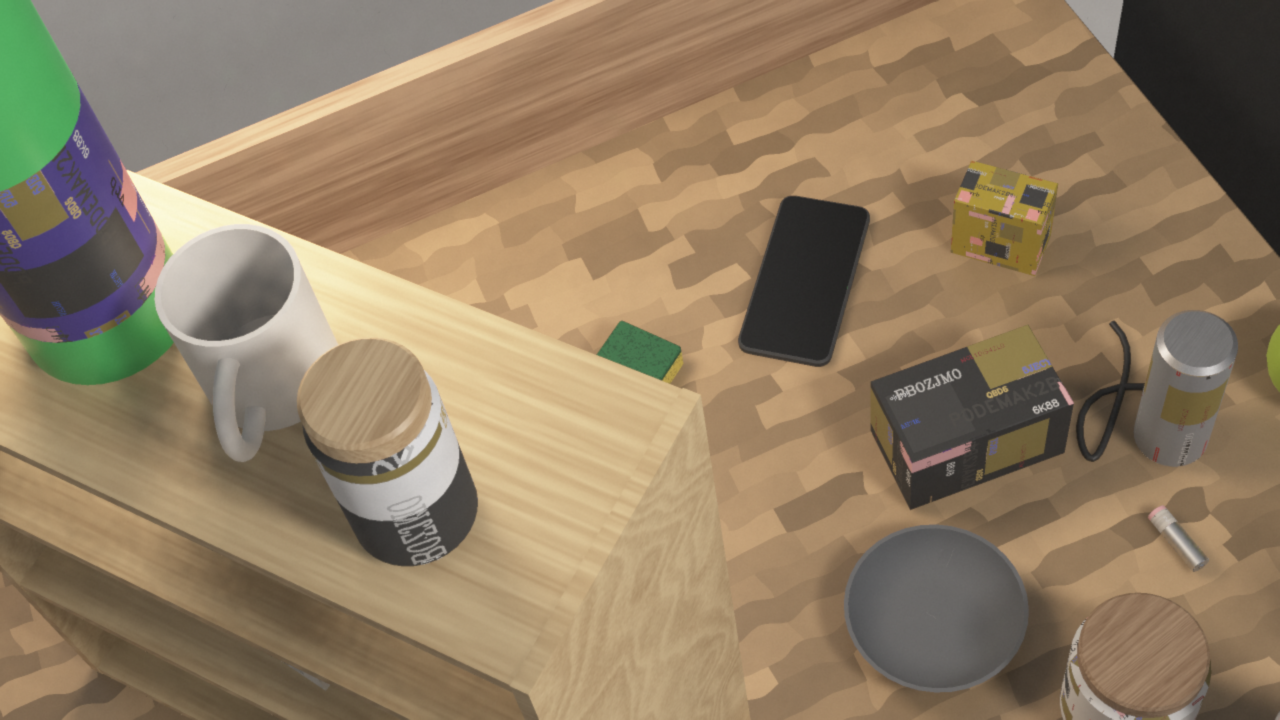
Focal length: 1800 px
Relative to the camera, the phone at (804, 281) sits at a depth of 1.4 metres.
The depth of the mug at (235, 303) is 0.9 metres.
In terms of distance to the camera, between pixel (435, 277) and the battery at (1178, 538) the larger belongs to pixel (435, 277).
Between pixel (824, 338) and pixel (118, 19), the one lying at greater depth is pixel (118, 19).
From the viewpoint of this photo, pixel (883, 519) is 1.3 metres away.
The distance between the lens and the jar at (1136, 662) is 1.1 metres.
